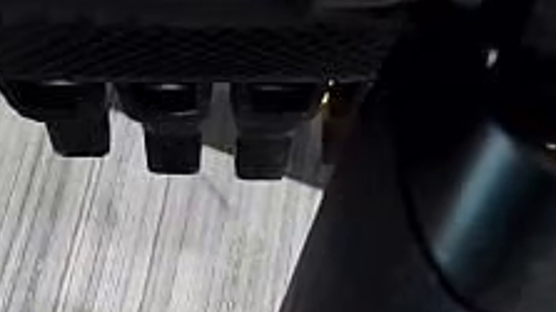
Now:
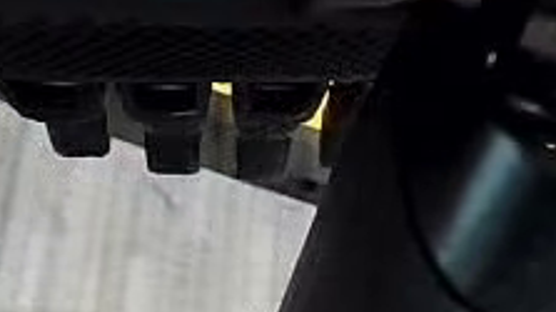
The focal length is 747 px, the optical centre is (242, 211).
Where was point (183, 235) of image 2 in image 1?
[236, 235]
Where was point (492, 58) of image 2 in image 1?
on the gripper
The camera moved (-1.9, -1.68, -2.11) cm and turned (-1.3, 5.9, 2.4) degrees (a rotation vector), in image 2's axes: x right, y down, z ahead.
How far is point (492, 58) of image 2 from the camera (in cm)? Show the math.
Match in image 1: it moves with the camera, so can't triangulate
Estimated depth ≈ 5.8 cm
